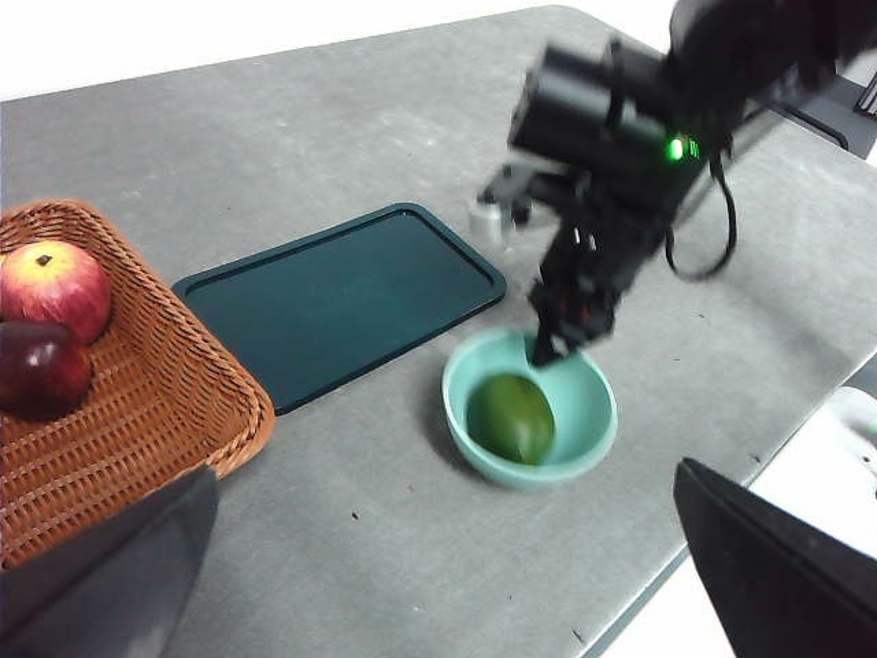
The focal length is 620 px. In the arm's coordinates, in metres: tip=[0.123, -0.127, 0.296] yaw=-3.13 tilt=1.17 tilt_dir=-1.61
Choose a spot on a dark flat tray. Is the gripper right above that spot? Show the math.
Dark flat tray: pixel (344, 294)
Going straight down, the gripper lands: below the picture
Error right in the picture ~ -0.062 m
Error up in the picture ~ 0.355 m
Picture right, in the arm's axes = (cos(yaw), sin(yaw)) = (cos(-3.13), sin(-3.13)) = (-1.000, -0.012)
Picture up, in the arm's axes = (-sin(yaw), cos(yaw)) = (0.012, -1.000)
Move = error right * picture right + error up * picture up = -0.062 * (-1.000, -0.012) + 0.355 * (0.012, -1.000) = (0.066, -0.354) m
New position = tip + move = (0.123, -0.127) + (0.066, -0.354) = (0.189, -0.481) m
Distance to move = sqrt(0.066**2 + (-0.354)**2) = 0.360 m
Lined up (within 0.02 m)? 0.360 >= 0.02, so no
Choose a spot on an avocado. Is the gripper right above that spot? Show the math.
Avocado: pixel (510, 418)
Going straight down, the gripper lands: below the picture
Error right in the picture ~ 0.070 m
Error up in the picture ~ 0.204 m
Picture right, in the arm's axes = (cos(yaw), sin(yaw)) = (cos(-3.13), sin(-3.13)) = (-1.000, -0.012)
Picture up, in the arm's axes = (-sin(yaw), cos(yaw)) = (0.012, -1.000)
Move = error right * picture right + error up * picture up = 0.070 * (-1.000, -0.012) + 0.204 * (0.012, -1.000) = (-0.068, -0.205) m
New position = tip + move = (0.123, -0.127) + (-0.068, -0.205) = (0.055, -0.332) m
Distance to move = sqrt((-0.068)**2 + (-0.205)**2) = 0.216 m
Lined up (within 0.02 m)? 0.216 >= 0.02, so no
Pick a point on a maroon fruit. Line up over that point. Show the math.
Maroon fruit: pixel (41, 372)
Going straight down, the gripper lands: below the picture
Error right in the picture ~ -0.230 m
Error up in the picture ~ 0.196 m
Picture right, in the arm's axes = (cos(yaw), sin(yaw)) = (cos(-3.13), sin(-3.13)) = (-1.000, -0.012)
Picture up, in the arm's axes = (-sin(yaw), cos(yaw)) = (0.012, -1.000)
Move = error right * picture right + error up * picture up = -0.230 * (-1.000, -0.012) + 0.196 * (0.012, -1.000) = (0.232, -0.193) m
New position = tip + move = (0.123, -0.127) + (0.232, -0.193) = (0.355, -0.320) m
Distance to move = sqrt(0.232**2 + (-0.193)**2) = 0.302 m
Already lined up (within 0.02 m)? 0.302 >= 0.02, so no
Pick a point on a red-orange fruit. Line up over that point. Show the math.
Red-orange fruit: pixel (54, 281)
Going straight down, the gripper lands: below the picture
Error right in the picture ~ -0.243 m
Error up in the picture ~ 0.258 m
Picture right, in the arm's axes = (cos(yaw), sin(yaw)) = (cos(-3.13), sin(-3.13)) = (-1.000, -0.012)
Picture up, in the arm's axes = (-sin(yaw), cos(yaw)) = (0.012, -1.000)
Move = error right * picture right + error up * picture up = -0.243 * (-1.000, -0.012) + 0.258 * (0.012, -1.000) = (0.246, -0.255) m
New position = tip + move = (0.123, -0.127) + (0.246, -0.255) = (0.369, -0.382) m
Distance to move = sqrt(0.246**2 + (-0.255)**2) = 0.354 m
Already lined up (within 0.02 m)? 0.354 >= 0.02, so no
